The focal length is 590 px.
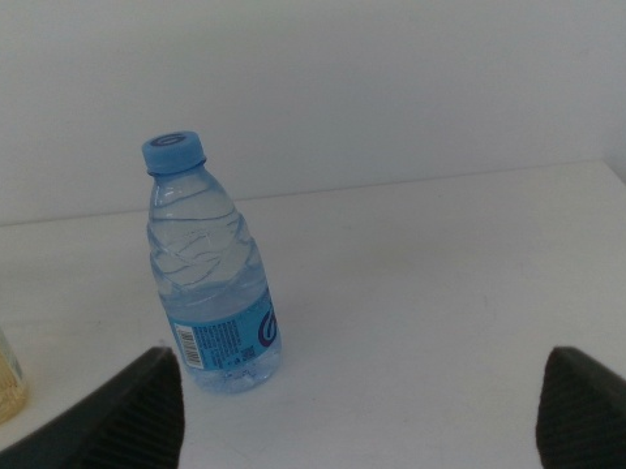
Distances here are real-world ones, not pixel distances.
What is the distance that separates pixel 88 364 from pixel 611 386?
41.1 cm

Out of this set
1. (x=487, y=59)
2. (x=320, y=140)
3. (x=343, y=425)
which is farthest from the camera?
(x=320, y=140)

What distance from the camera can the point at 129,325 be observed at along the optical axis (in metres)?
0.476

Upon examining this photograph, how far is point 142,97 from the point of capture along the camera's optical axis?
0.616 meters

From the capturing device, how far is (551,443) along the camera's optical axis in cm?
11.2

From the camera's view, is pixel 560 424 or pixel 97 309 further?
pixel 97 309

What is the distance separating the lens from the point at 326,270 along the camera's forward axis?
0.504 m

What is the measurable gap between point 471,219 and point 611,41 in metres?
0.212

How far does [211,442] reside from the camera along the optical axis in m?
0.352

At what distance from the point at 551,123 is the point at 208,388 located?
0.429 m

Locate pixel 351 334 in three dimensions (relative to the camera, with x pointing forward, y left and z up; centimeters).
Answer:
(42.2, -2.8, -7.2)

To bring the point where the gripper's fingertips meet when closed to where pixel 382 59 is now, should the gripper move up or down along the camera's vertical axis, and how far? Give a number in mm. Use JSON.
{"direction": "up", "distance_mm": 202}

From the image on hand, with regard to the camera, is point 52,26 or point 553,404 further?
point 52,26

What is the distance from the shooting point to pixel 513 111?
0.590 m

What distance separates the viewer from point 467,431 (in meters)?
0.331

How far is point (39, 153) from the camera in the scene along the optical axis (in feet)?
2.165

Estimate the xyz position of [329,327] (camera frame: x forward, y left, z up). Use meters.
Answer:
(0.433, -0.012, -0.069)

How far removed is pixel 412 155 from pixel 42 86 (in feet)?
1.280

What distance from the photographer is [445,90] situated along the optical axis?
0.585 meters

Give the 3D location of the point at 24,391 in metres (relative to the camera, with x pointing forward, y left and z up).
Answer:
(0.410, 0.197, -0.107)

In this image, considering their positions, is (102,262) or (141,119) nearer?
(102,262)

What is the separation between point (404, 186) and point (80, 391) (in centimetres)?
37.5

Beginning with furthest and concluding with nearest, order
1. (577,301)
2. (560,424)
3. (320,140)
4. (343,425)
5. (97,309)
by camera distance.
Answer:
(320,140), (97,309), (577,301), (343,425), (560,424)

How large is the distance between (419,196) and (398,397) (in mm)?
288

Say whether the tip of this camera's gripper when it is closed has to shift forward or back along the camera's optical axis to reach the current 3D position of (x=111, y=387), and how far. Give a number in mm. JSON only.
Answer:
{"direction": "back", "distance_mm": 21}

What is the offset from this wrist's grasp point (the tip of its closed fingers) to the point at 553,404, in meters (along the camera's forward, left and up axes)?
(-0.008, -0.035, 0.000)

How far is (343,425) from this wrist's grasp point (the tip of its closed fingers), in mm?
244
